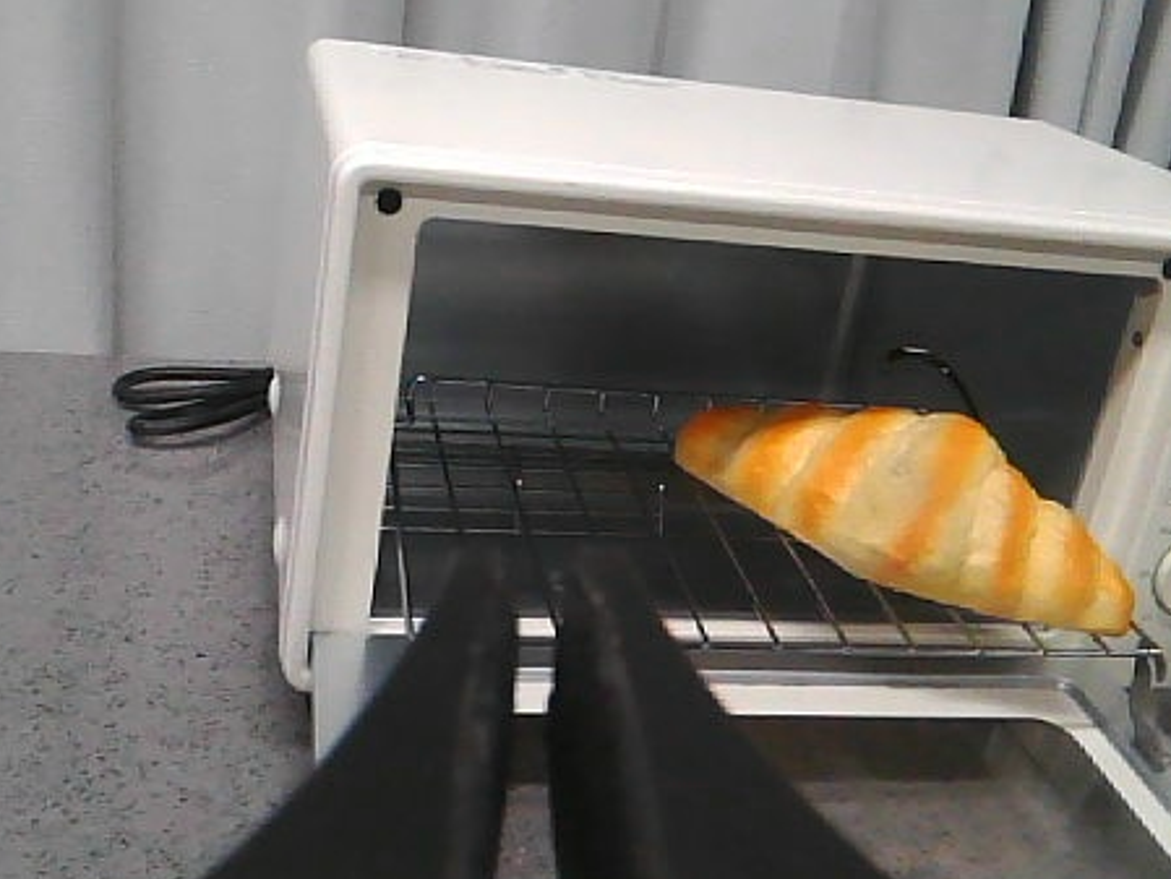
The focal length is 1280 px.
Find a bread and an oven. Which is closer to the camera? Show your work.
Bread: at (911, 499), depth ~ 41.7 cm
Oven: at (546, 262), depth ~ 58.1 cm
Depths: 41.7 < 58.1
Answer: bread
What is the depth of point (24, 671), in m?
0.444
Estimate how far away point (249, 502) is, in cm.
57.2
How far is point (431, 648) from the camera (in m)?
0.091
